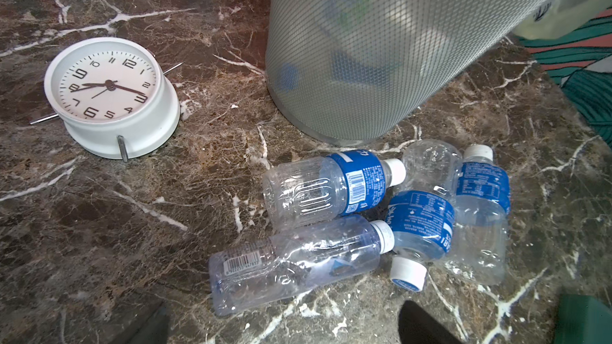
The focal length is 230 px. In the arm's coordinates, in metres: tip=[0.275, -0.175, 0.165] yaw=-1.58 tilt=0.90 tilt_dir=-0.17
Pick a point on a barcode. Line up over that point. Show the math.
Barcode: at (354, 176)
Spot straight below the gripper: (253, 303)
Error right in the image ≈ 0.093 m
Error up in the image ≈ 0.105 m
Image right, in the arm's axes = (cos(yaw), sin(yaw)) = (cos(-1.58), sin(-1.58)) = (-0.009, -1.000)
Image up, in the arm's axes = (-sin(yaw), cos(yaw)) = (1.000, -0.009)
Move = error right × image right + error up × image up = 0.093 × (-0.009, -1.000) + 0.105 × (1.000, -0.009) = (0.104, -0.094) m
New position = tip + move = (0.275, -0.175) + (0.104, -0.094) = (0.379, -0.269) m
Length of the move = √(0.104² + (-0.094)²) = 0.140 m
Lined up to begin with (within 0.02 m)? 0.140 ≥ 0.02, so no
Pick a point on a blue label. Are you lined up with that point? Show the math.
Blue label: at (483, 182)
Spot straight below the gripper: (253, 303)
Error right in the image ≈ 0.256 m
Error up in the image ≈ 0.113 m
Image right, in the arm's axes = (cos(yaw), sin(yaw)) = (cos(-1.58), sin(-1.58)) = (-0.009, -1.000)
Image up, in the arm's axes = (-sin(yaw), cos(yaw)) = (1.000, -0.009)
Move = error right × image right + error up × image up = 0.256 × (-0.009, -1.000) + 0.113 × (1.000, -0.009) = (0.111, -0.257) m
New position = tip + move = (0.275, -0.175) + (0.111, -0.257) = (0.386, -0.432) m
Length of the move = √(0.111² + (-0.257)²) = 0.280 m
Lined up (within 0.02 m)? 0.280 ≥ 0.02, so no
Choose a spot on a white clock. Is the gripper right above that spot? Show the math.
White clock: at (111, 95)
Spot straight below the gripper: (253, 303)
Error right in the image ≈ -0.150 m
Error up in the image ≈ 0.176 m
Image right, in the arm's axes = (cos(yaw), sin(yaw)) = (cos(-1.58), sin(-1.58)) = (-0.009, -1.000)
Image up, in the arm's axes = (-sin(yaw), cos(yaw)) = (1.000, -0.009)
Move = error right × image right + error up × image up = -0.150 × (-0.009, -1.000) + 0.176 × (1.000, -0.009) = (0.177, 0.148) m
New position = tip + move = (0.275, -0.175) + (0.177, 0.148) = (0.452, -0.027) m
Length of the move = √(0.177² + 0.148²) = 0.231 m
Lined up (within 0.02 m)? 0.231 ≥ 0.02, so no
